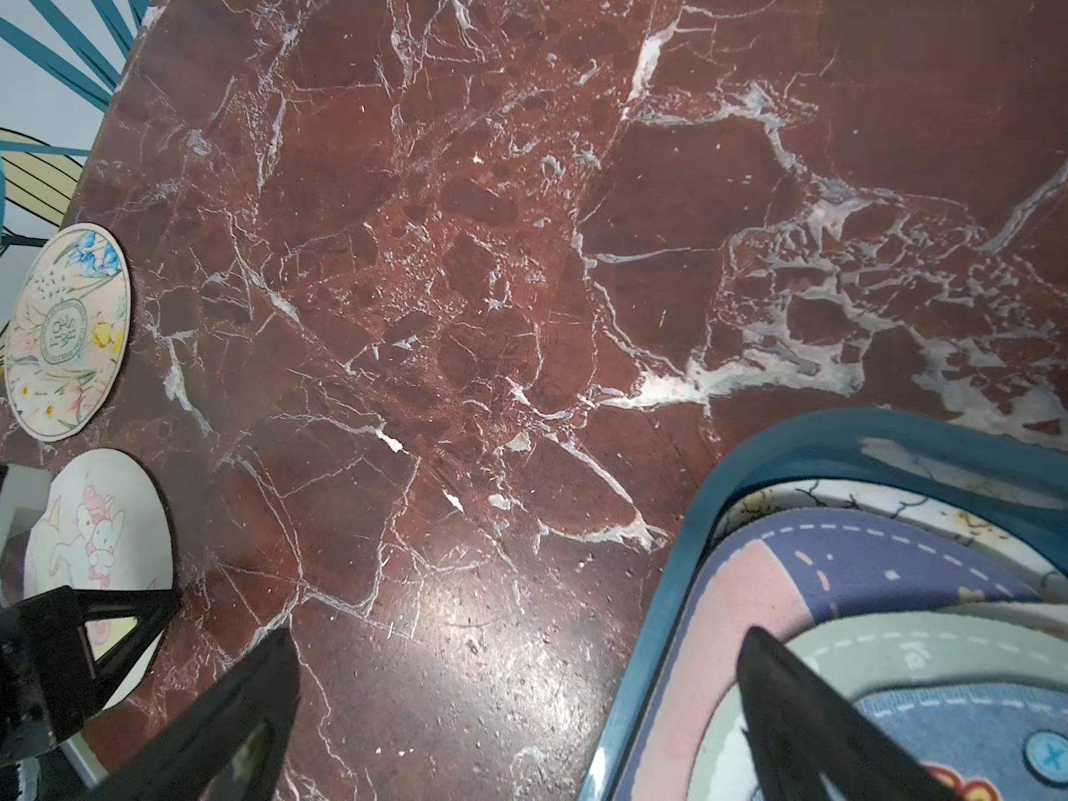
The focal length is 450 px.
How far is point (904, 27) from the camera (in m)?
0.20
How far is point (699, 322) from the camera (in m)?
0.22
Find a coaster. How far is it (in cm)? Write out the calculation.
Position in the image: (69, 324)
Endpoints: (32, 435), (105, 230)
Apparent size = √((105 − 32)² + (435 − 230)²) = 218 px
Real size ≈ 17.9 cm
Distance = focal length × real size / apparent size = 450 × 17.9 / 218 = 36.9 cm
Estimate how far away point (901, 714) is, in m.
0.15
